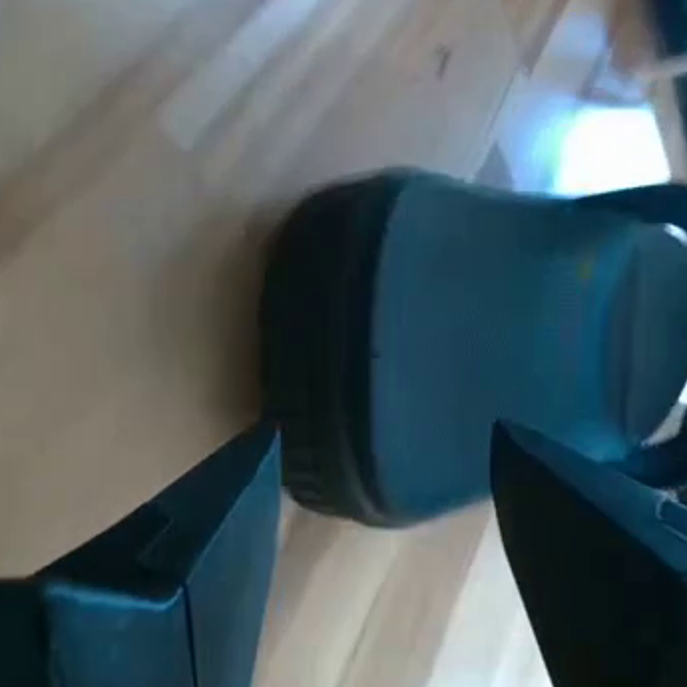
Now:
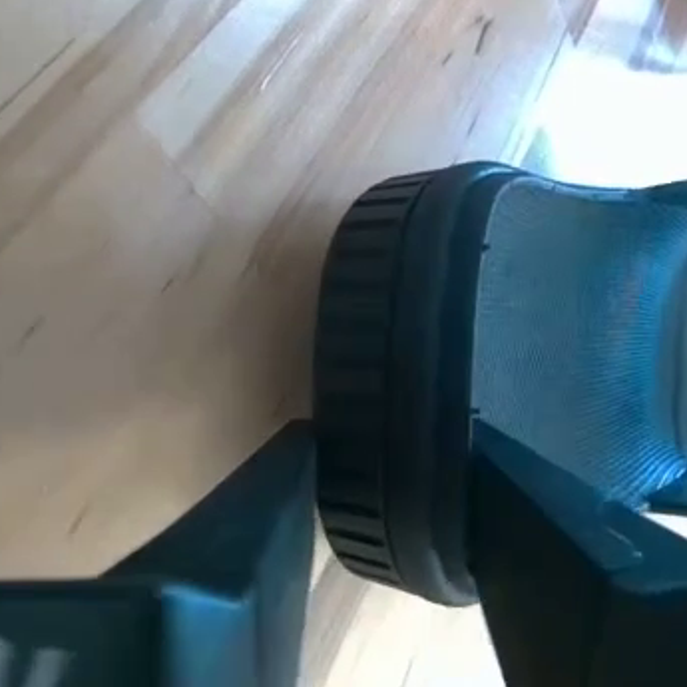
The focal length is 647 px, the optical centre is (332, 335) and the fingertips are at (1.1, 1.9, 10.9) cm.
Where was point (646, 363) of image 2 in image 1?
[586, 353]
